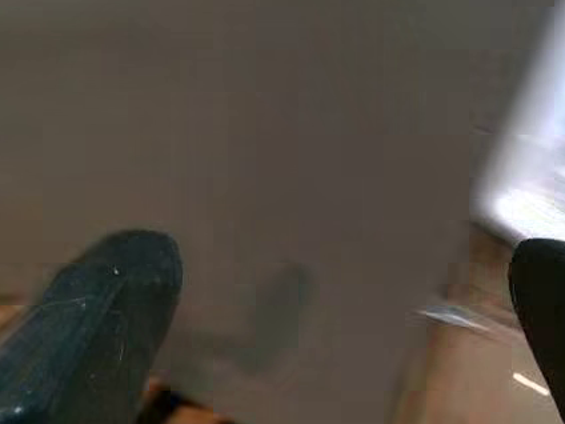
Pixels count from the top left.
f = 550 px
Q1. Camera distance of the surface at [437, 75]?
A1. 0.202 meters.

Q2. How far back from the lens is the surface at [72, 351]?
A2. 0.062 meters.

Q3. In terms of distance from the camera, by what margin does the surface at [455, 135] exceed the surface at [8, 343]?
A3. 0.148 meters.

